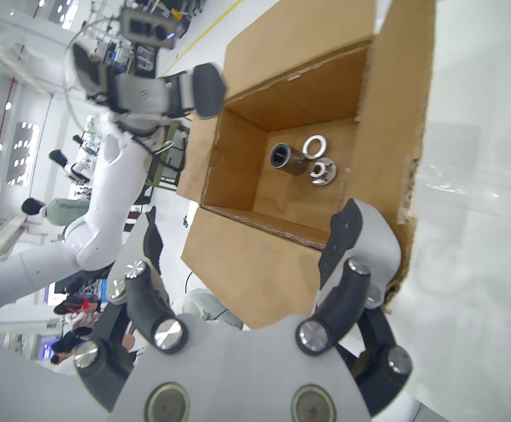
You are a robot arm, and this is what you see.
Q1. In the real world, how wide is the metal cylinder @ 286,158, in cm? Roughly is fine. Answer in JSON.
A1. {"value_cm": 5}

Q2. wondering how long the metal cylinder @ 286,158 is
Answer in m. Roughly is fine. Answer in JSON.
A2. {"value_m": 0.08}

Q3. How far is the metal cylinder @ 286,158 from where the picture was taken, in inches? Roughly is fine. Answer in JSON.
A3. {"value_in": 14}

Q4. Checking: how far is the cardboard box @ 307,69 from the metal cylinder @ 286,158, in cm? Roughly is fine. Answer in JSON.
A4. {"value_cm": 15}

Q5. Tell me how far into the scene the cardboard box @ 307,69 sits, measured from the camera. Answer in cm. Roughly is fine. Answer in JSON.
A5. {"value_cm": 26}

